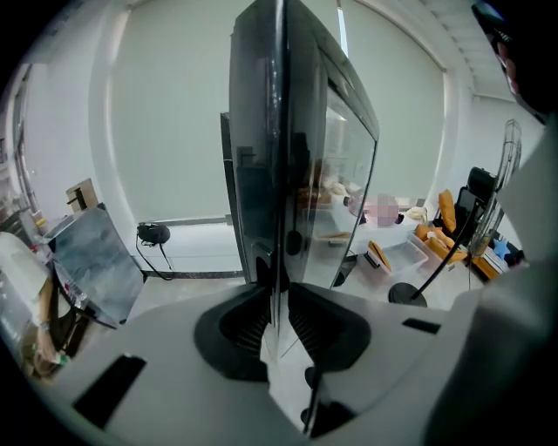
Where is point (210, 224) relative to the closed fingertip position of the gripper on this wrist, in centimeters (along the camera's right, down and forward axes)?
(-57.7, -1.9, 89.9)

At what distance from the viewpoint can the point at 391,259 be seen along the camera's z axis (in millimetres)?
1097

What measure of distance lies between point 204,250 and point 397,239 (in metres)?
1.853

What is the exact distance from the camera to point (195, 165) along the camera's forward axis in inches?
28.93

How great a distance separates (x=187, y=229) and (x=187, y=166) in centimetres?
50.0

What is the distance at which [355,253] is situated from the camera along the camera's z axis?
109.2 centimetres

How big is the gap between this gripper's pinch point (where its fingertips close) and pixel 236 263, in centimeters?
92.0

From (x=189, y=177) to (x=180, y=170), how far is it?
0.081m

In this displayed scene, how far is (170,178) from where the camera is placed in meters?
0.728

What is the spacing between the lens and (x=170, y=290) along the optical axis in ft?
2.671

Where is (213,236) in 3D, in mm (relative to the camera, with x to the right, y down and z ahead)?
(-495, 122, 913)

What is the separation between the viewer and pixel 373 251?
95.5 cm

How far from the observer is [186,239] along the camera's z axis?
2.814ft

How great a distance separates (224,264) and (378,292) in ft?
4.164

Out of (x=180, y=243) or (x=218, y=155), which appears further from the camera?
(x=180, y=243)

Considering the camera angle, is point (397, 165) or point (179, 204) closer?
point (179, 204)

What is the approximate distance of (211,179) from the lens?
81.0cm

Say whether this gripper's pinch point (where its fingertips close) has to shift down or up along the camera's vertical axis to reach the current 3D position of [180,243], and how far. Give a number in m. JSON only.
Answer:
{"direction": "down", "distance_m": 0.118}

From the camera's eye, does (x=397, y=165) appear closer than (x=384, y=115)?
No

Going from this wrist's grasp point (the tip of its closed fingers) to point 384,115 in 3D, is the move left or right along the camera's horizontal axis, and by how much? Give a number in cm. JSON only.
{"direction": "right", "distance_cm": 83.5}

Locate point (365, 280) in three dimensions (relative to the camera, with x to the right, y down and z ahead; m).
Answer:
(0.750, 0.523, 0.965)

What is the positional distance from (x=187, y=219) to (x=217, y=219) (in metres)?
0.256

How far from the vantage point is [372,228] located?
3.377ft

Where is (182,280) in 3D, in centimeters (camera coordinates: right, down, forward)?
(-81.5, 51.3, 89.9)

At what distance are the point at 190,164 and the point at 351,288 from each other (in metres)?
1.498
